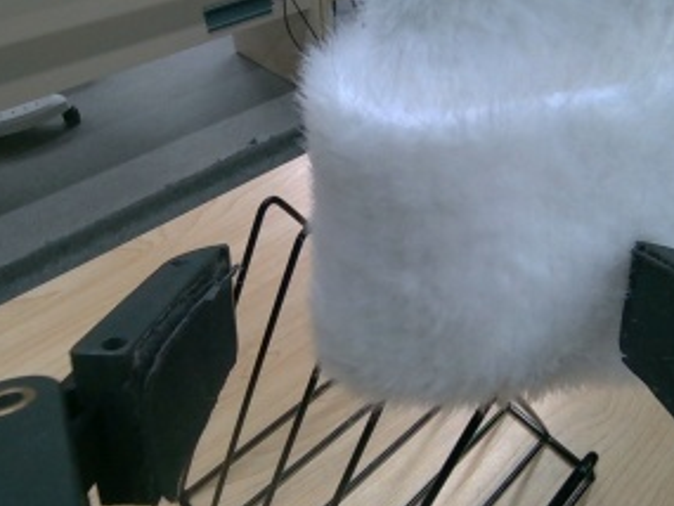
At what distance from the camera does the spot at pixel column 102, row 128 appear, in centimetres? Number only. 171.8
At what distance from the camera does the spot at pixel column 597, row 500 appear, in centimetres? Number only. 29.0
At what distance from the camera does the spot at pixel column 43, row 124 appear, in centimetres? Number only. 174.8
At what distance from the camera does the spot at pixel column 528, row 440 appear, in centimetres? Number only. 31.8
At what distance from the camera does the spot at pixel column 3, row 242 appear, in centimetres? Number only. 136.2
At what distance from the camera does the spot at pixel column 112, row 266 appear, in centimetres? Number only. 45.0
